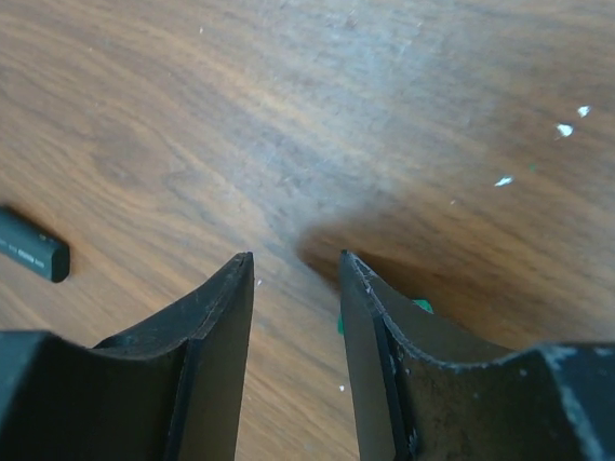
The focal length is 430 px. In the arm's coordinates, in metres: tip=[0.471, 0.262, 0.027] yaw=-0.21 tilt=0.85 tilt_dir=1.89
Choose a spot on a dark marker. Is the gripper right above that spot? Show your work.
Dark marker: pixel (3, 229)
Where the gripper would land: (310, 252)
Error right in the image ~ -0.199 m
Error up in the image ~ -0.012 m (measured in the arm's xy plane; from this camera angle, the point appears above the landing spot)
Image right, in the arm's axes = (cos(yaw), sin(yaw)) = (cos(-0.21), sin(-0.21)) = (0.978, -0.208)
Image up, in the arm's axes = (-sin(yaw), cos(yaw)) = (0.208, 0.978)
Move = error right * image right + error up * image up = -0.199 * (0.978, -0.208) + (-0.012) * (0.208, 0.978) = (-0.197, 0.030) m
New position = tip + move = (0.471, 0.262) + (-0.197, 0.030) = (0.274, 0.292) m
Length of the move = sqrt((-0.197)**2 + 0.030**2) = 0.199 m
Lined up (within 0.02 m)? 0.199 >= 0.02, so no
